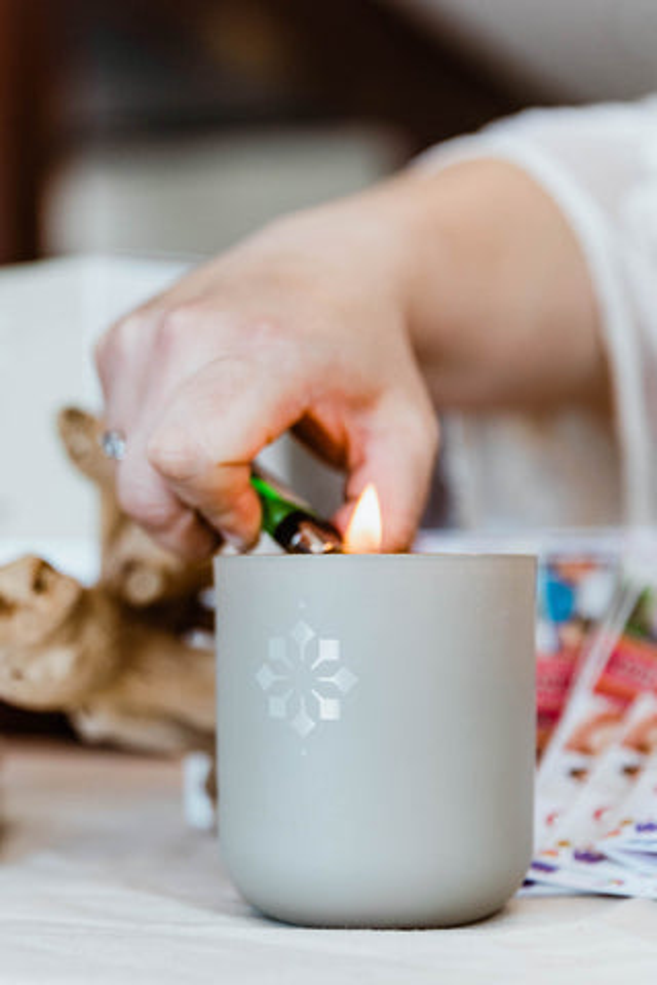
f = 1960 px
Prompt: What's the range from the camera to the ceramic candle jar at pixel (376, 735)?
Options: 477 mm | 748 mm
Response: 477 mm

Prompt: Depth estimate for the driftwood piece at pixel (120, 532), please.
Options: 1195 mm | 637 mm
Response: 637 mm

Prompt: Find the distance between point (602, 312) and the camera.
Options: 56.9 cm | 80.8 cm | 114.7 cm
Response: 80.8 cm

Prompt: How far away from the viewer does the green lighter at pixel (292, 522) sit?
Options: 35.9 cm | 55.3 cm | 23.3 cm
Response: 55.3 cm

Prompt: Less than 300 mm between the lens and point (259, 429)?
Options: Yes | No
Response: No

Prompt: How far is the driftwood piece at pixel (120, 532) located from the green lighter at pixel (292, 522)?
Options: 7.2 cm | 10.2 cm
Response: 10.2 cm

